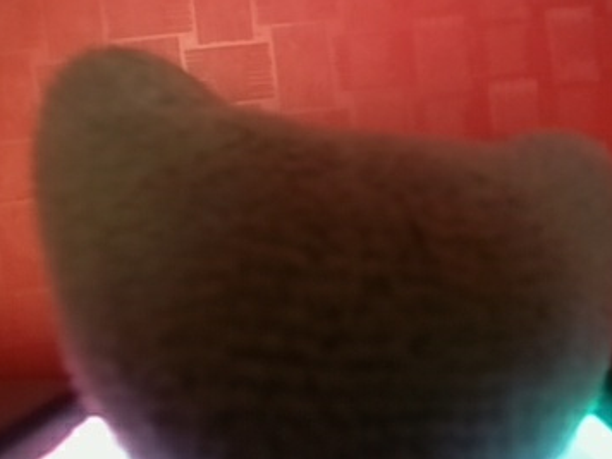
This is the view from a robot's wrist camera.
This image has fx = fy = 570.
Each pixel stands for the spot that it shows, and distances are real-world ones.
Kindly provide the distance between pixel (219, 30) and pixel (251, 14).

0.4 cm

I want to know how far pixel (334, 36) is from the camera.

About 6.7 cm from the camera.

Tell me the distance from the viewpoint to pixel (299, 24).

It's 6.8 cm away.

